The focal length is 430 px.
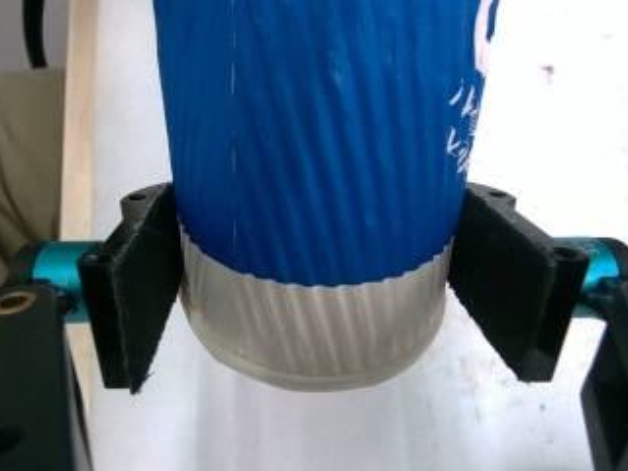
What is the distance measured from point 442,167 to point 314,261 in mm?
29

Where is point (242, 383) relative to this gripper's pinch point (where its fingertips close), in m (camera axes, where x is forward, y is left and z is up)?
(0.064, 0.029, -0.056)

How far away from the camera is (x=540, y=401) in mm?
207

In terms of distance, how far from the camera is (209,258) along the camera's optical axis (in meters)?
0.084

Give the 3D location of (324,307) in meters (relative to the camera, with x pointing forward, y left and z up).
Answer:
(0.082, -0.002, -0.014)

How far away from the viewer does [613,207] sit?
0.823 ft

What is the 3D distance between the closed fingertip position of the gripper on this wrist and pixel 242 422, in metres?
0.097

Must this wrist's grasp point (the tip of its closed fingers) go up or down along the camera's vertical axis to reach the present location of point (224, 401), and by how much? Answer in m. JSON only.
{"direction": "down", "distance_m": 0.062}

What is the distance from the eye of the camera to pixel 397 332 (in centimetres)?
9.0

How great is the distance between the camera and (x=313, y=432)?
0.584 ft

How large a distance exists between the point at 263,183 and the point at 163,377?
130 millimetres

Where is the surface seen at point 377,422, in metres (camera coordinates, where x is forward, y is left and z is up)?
(0.186, -0.027, -0.081)

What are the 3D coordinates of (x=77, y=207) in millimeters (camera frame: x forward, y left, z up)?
(180, 105, 13)

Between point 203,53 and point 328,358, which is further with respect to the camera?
point 328,358

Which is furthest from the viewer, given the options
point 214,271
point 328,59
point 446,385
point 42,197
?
point 42,197

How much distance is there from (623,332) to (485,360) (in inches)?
5.78

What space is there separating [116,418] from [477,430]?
15.5 cm

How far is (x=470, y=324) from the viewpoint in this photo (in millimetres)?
209

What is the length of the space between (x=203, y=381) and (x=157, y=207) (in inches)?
4.23

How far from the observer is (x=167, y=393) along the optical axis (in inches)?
6.65

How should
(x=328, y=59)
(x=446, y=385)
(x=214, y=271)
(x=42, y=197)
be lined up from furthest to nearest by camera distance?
(x=42, y=197) → (x=446, y=385) → (x=214, y=271) → (x=328, y=59)

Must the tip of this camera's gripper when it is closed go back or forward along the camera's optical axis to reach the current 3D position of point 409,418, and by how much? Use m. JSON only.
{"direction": "forward", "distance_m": 0.077}

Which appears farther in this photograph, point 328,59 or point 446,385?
point 446,385

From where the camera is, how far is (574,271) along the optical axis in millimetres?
76

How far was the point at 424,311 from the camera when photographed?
3.69 inches

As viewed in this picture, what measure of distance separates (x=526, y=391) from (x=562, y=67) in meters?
0.195

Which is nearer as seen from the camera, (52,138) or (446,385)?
(446,385)
